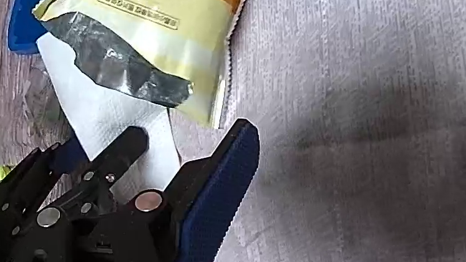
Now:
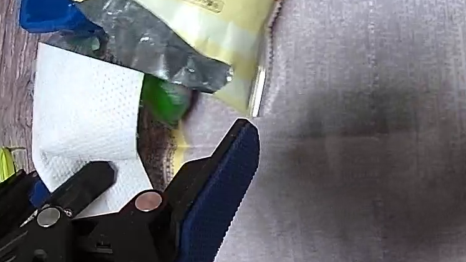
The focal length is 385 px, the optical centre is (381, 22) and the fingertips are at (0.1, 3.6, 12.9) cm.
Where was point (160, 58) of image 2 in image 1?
[123, 74]
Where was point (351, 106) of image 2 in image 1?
[306, 118]
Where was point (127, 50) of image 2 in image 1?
[92, 67]
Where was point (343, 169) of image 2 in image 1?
[303, 181]
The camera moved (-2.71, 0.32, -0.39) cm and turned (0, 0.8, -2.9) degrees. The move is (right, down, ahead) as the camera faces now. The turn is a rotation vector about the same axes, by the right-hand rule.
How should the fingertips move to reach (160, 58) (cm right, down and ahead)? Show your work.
Match in image 1: (123, 74)
Lens distortion: too large to triangulate
Estimated depth ≈ 16.4 cm
Right of the camera ≈ -10.7 cm
Down from the camera ≈ 1.8 cm
From the fingertips = (right, down, depth) - fingertips = (-10.7, 1.8, 16.4) - (0.1, 3.6, 12.9) = (-10.8, -1.8, 3.5) cm
Between the fingers? no
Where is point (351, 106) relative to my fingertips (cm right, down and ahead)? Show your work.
Match in image 1: (306, 118)
Lens distortion: small
With the camera's turn undone = (306, 118) rotated by (0, -0.8, 2.9) degrees = (296, 114)
Disparity in x = 296 - 351 = -55 px
Pixels from centre = 296 - 381 = -85 px
Depth = (focal length · move right - pixels from centre · move ahead) / disparity = (385 · (-2.71) - (-85) · (-0.39)) / (-55) = (-1043.35 - 33.15) / (-55) = -1076.5 / (-55) = 19.6 cm
Right of the camera = (x - centre x) · depth / focal length = (351 - 381) · 19.6 / 385 = -1.5 cm
Down from the camera = (y - centre y) · depth / focal length = (106 - 22) · 19.6 / 385 = 4.3 cm
From the fingertips = (right, down, depth) - fingertips = (-1.5, 4.3, 19.6) - (0.1, 3.6, 12.9) = (-1.6, 0.7, 6.7) cm
Between the fingers? no
